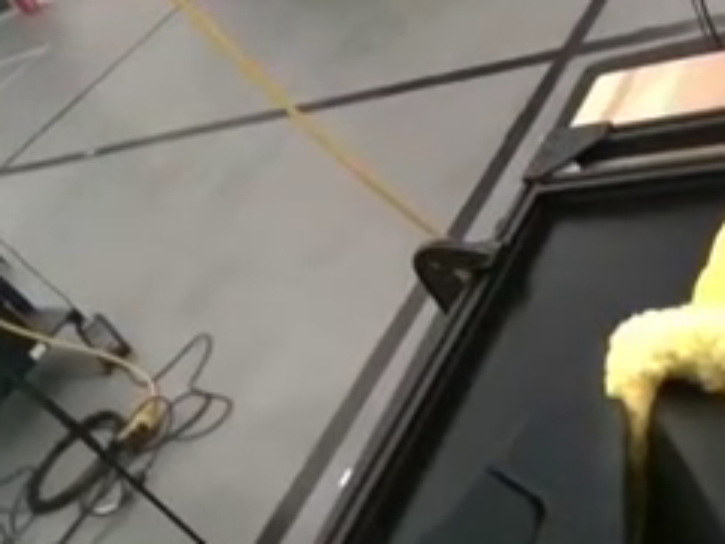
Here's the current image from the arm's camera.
<question>what's the real distance the surface at [560, 1] to the surface at [303, 1]
Roughly is fine.</question>
<answer>2.0 m</answer>
<question>Distance from camera to the surface at [303, 1]: does it exceed 12 m? (yes/no)</question>
<answer>No</answer>
<question>what is distance of the surface at [330, 415] to the camera
Roughly is fine.</question>
<answer>2.4 m</answer>
<question>distance camera the surface at [560, 1]
Roughly is fine.</question>
<answer>3.4 m</answer>
<question>When you look at this photo, can you tell me which of the two, the surface at [460, 49] or the surface at [1, 122], is positioned farther away from the camera that took it?</question>
<answer>The surface at [1, 122]</answer>
<question>Camera distance of the surface at [354, 143]? Roughly is fine.</question>
<answer>3.5 m</answer>
<question>Depth reading at the surface at [249, 327]? Roughly is fine.</question>
<answer>2.9 m</answer>
<question>Between the surface at [249, 327] and the surface at [460, 49], what's the distance? Roughly is fine.</question>
<answer>1.4 m</answer>
